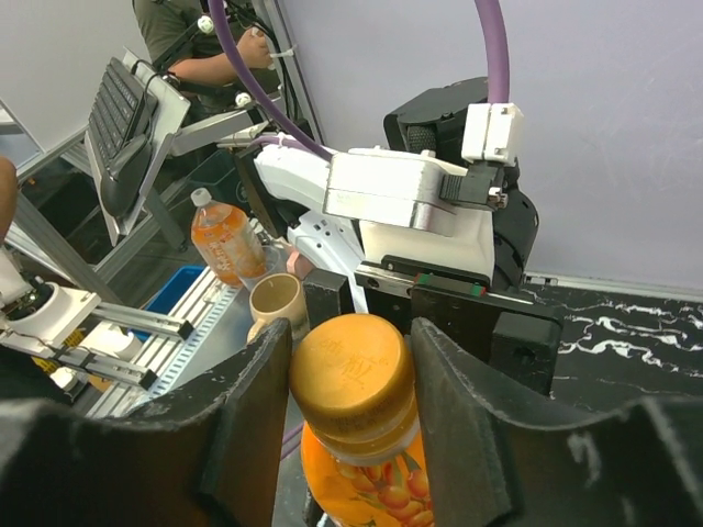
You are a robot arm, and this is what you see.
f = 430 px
The image puts the beige mug at a depth of 705 mm.
From the image, the width of the orange cap is estimated at 37 mm.
The real-world distance between the orange bottle at x=223, y=236 and the beige mug at x=277, y=296 is approximately 157 mm.
Looking through the camera, the orange cap is about 127 mm away.
Measured from the camera, the orange bottle at x=223, y=236 is 760 mm away.
